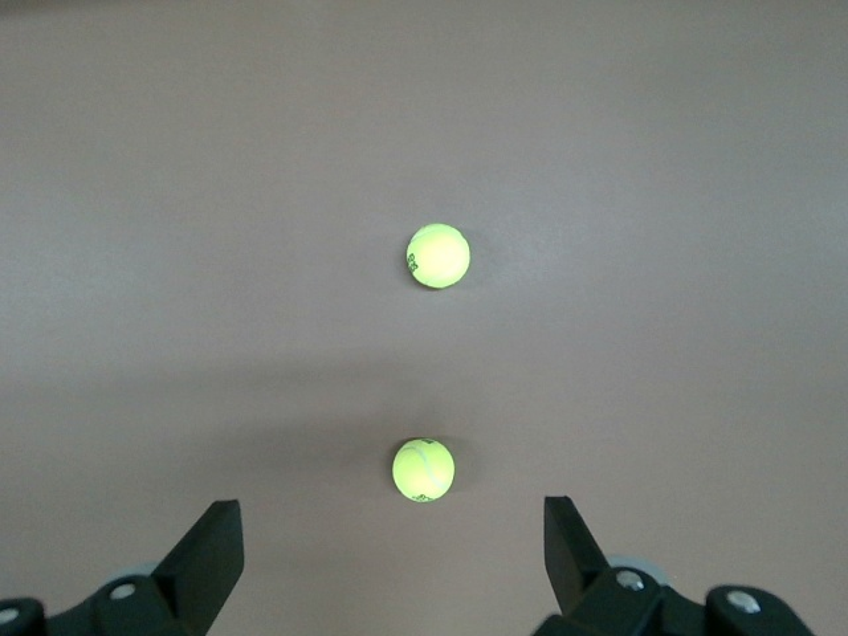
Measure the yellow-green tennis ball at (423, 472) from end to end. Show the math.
True size ≈ 6.4 cm
Endpoints: (423, 439), (423, 501)
Apparent size = 501 - 439 = 62 px
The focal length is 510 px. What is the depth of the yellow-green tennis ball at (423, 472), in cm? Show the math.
Distance from the camera = focal length * true size / apparent size = 510 * 6.4 / 62 = 52.6 cm
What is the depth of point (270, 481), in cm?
59.3
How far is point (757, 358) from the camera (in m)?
0.588
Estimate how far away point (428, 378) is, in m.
0.589
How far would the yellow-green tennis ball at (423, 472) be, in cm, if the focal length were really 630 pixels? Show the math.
Distance from the camera = focal length * true size / apparent size = 630 * 6.4 / 62 = 65.0 cm
